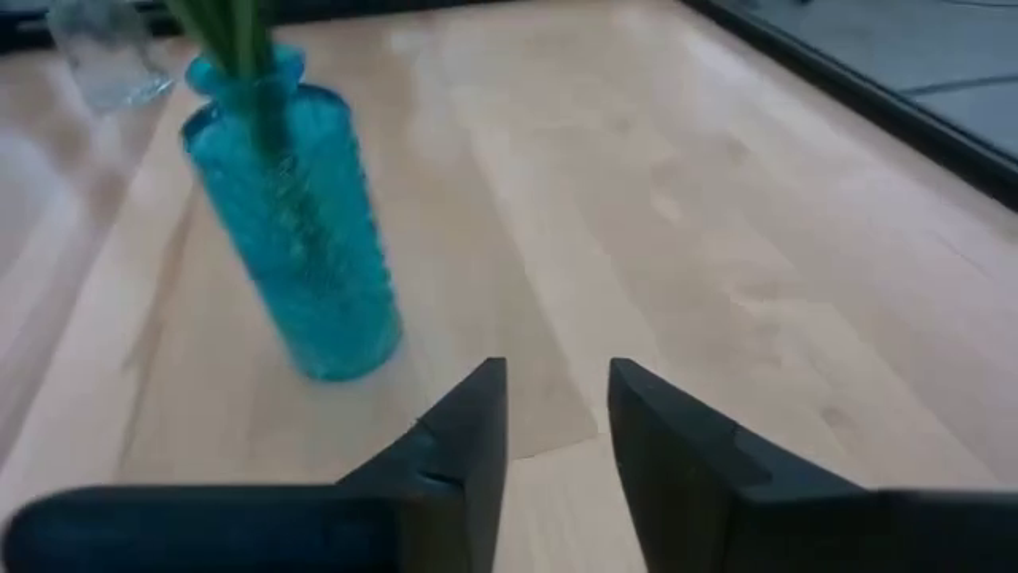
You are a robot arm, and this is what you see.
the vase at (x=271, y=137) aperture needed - 5 cm
